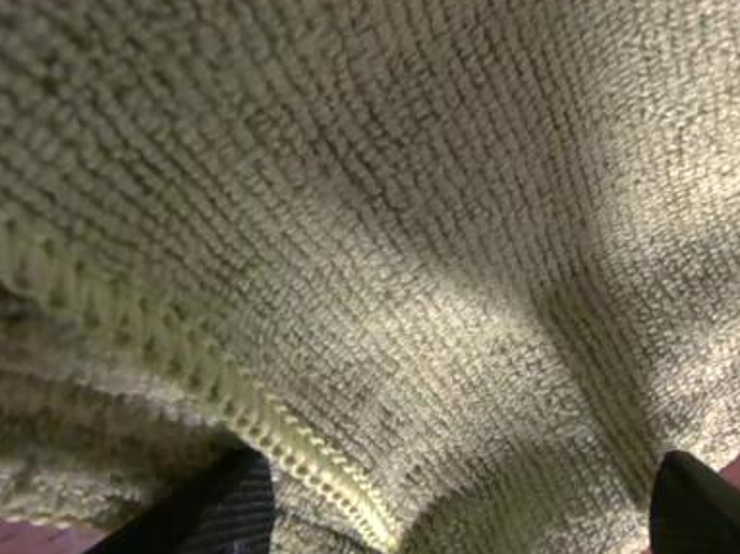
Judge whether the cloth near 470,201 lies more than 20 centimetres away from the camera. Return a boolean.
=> False
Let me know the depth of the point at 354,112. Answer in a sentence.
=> Along the camera's viewing axis, the point at 354,112 is 7.2 centimetres out.
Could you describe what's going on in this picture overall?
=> A textured, yellowish-green cloth fills nearly the whole view, with soft folds and a stitched edge running diagonally at the lower left. Two dark gripper fingers show at the bottom, and small patches of a pinkish-red background peek out at the lower corners.
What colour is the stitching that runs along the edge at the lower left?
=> The stitching is a pale yellow-green.
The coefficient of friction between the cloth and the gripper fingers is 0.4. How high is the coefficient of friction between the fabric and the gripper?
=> The coefficient of friction is 0.4.
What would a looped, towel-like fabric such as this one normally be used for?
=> A fabric like this is normally used for wiping, cleaning or drying things.
